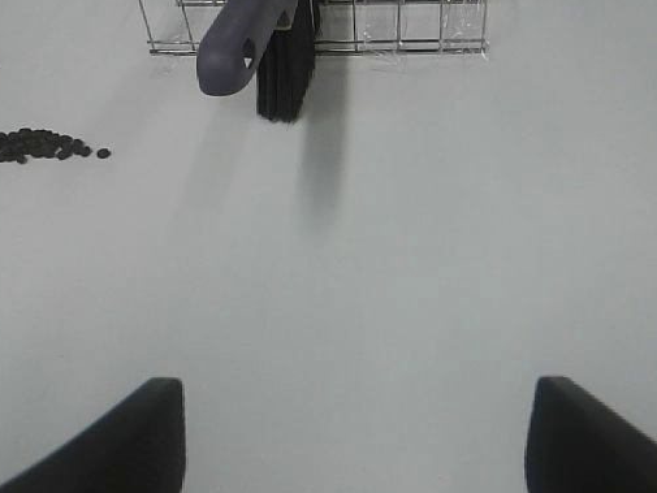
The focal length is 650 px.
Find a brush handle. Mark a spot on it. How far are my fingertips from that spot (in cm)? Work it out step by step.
Where the fingertips would meet: pixel (356, 423), depth ≈ 12.0 cm
Brush handle: pixel (260, 4), depth ≈ 38.1 cm
Ahead = object depth - fingertip depth = 38.1 - 12.0 = 26.1 cm
Right of the fingertips ≈ -5.5 cm
Down from the fingertips ≈ -17.7 cm
Total distance = √(ahead² + right² + down²) = √(26.1² + (-5.5)² + (-17.7)²) = 32.0 cm
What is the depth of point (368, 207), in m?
0.458
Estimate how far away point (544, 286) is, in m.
0.409
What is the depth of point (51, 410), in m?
0.374
